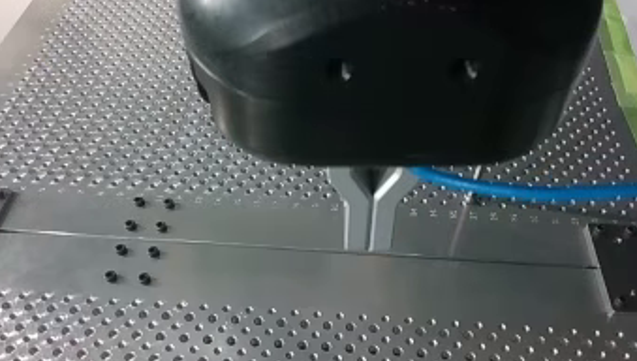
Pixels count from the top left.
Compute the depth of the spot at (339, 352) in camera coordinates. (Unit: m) 0.469
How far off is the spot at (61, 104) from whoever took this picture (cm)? 68.3
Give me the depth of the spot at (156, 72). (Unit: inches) 28.7
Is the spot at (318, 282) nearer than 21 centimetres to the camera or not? no
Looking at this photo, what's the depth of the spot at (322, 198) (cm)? 58.7
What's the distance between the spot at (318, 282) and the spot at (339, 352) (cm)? 7.0
